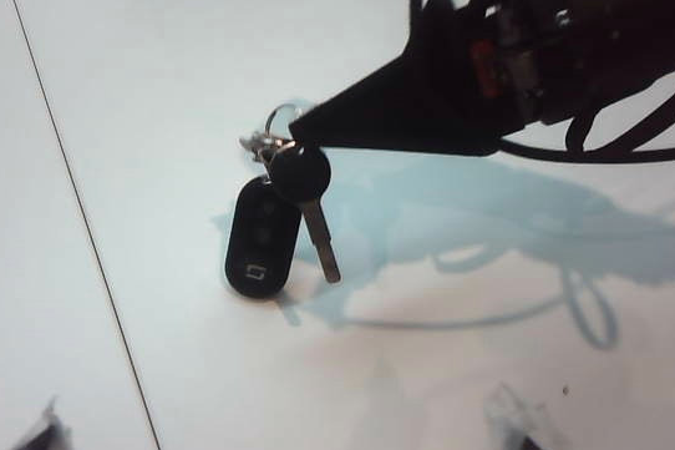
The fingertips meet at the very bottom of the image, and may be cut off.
- Am I, at my fingertips, closer than 5 in to the black oval fob seen at (267, 221)? Return JSON.
- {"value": false}
